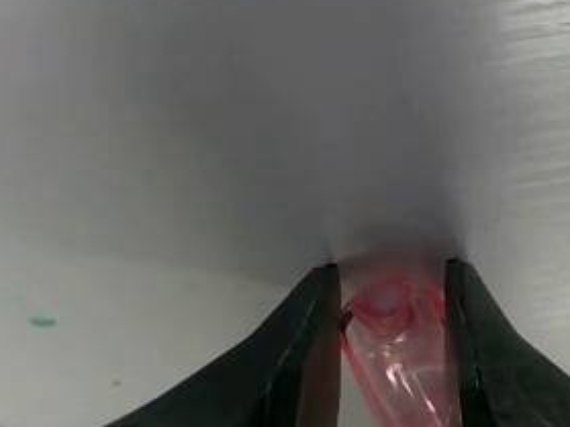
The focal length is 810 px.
<question>Compared with pixel (554, 381), is pixel (497, 80) farther from the camera? Answer in JSON.</question>
<answer>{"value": true}</answer>
<question>Estimate the distance from the camera to pixel (309, 203). In cm, please. No need to be exact. Answer in JSON.</question>
<answer>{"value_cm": 15}</answer>
<question>How far is it from pixel (554, 381) over to pixel (74, 19) in cm? No need to be exact. Answer in JSON.</question>
<answer>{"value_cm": 9}</answer>
<question>closer to camera: pixel (92, 346) or pixel (395, 193)? Answer in JSON.</question>
<answer>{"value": "pixel (395, 193)"}</answer>
<question>pixel (78, 78) further than 20 cm from cam
Answer in JSON.</question>
<answer>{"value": false}</answer>
<question>What's the camera's distance to pixel (74, 19) in cm? No need to be exact. Answer in JSON.</question>
<answer>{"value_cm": 13}</answer>
<question>Could you work out the distance between pixel (92, 346) and pixel (78, 78) in cm? No need to be exact. Answer in JSON.</question>
<answer>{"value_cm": 7}</answer>
<question>Distance from pixel (309, 203) to pixel (497, 80) in cm? No need to be exact. Answer in JSON.</question>
<answer>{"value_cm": 4}</answer>
